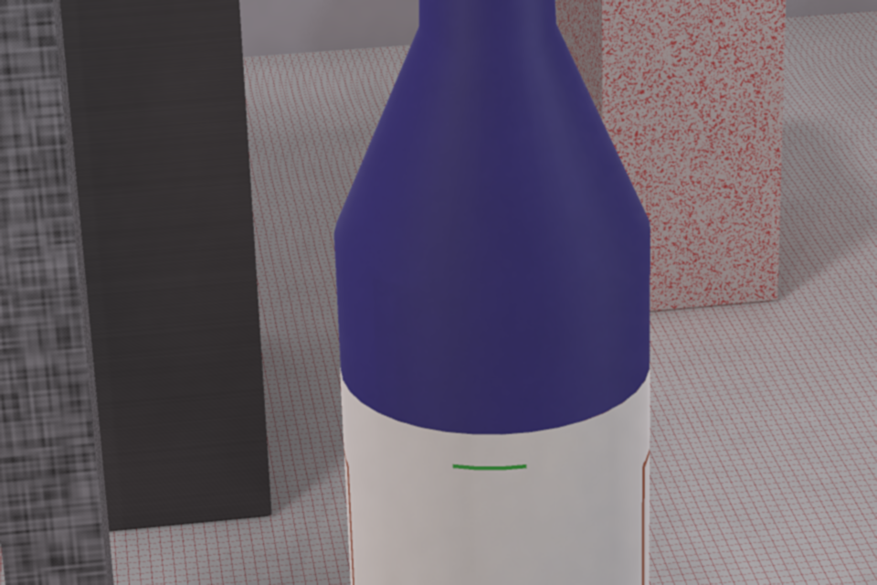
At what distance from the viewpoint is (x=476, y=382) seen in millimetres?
615

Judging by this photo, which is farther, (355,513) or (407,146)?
(355,513)

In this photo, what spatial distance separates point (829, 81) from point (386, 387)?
297.8 centimetres

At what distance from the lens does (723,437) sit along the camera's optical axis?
2.646 m

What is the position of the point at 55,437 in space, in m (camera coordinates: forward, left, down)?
(1.784, 0.257, 0.097)

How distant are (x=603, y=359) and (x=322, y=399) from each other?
2.130 m

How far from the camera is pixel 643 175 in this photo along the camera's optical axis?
283.8cm

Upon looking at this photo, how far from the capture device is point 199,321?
2430 mm

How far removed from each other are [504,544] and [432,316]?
6.1 centimetres

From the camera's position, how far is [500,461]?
0.623 metres

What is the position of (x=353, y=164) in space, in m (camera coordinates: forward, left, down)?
(3.324, 0.107, -0.159)

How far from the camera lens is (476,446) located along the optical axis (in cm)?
62.2

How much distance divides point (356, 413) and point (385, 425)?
12mm

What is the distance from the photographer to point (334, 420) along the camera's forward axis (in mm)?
2702

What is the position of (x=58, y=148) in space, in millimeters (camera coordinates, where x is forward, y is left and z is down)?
(1699, 242, -92)

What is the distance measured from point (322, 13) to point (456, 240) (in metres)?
3.104

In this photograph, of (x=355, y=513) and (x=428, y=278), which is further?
(x=355, y=513)

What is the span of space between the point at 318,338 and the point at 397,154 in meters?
2.267

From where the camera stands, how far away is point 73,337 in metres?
1.755

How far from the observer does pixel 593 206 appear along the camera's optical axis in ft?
2.013
